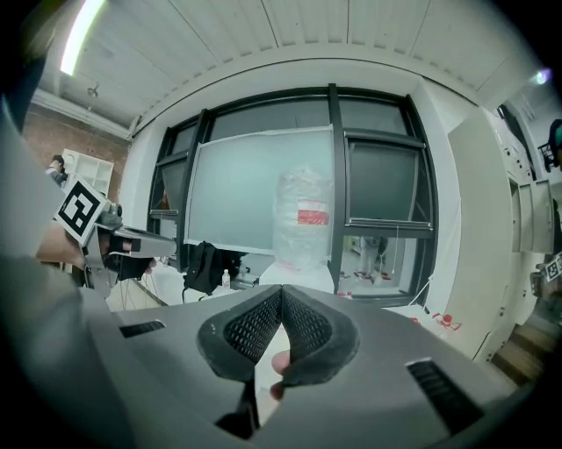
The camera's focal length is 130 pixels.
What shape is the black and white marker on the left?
It's square.
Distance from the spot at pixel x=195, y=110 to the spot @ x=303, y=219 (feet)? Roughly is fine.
8
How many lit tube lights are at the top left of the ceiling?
There is one lit tube light there.
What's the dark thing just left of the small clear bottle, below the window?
It's a black bag, looks like a backpack.
